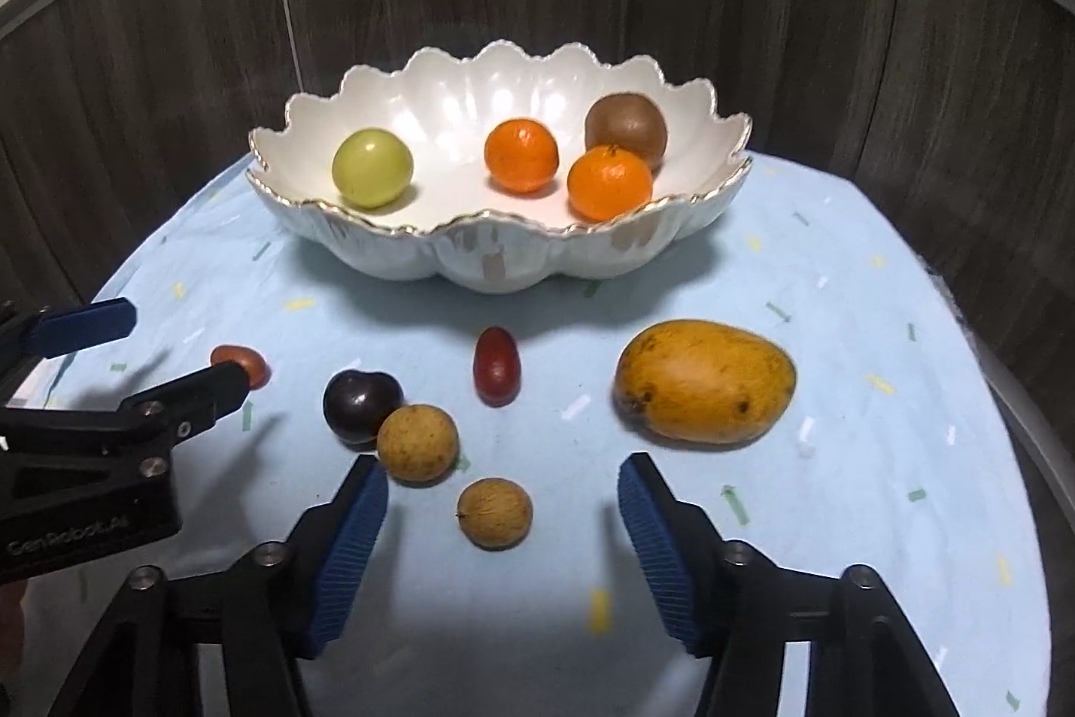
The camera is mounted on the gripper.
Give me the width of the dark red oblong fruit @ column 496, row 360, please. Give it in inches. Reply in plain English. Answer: From the image, the width of the dark red oblong fruit @ column 496, row 360 is estimated at 0.7 inches.
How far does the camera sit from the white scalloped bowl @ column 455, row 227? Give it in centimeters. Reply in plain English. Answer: The distance between the lens and the white scalloped bowl @ column 455, row 227 is 14.4 centimeters.
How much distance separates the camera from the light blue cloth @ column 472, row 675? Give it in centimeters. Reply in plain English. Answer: Measured from the camera, the light blue cloth @ column 472, row 675 is 10.7 centimeters away.
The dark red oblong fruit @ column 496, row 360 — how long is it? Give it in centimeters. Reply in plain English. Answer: The estimated length of the dark red oblong fruit @ column 496, row 360 is 3.2 centimeters.
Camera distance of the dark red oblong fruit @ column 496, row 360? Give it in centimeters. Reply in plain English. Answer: The estimated depth of the dark red oblong fruit @ column 496, row 360 from the camera is 17.4 centimeters.
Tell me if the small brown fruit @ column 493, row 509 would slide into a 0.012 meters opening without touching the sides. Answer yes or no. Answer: No
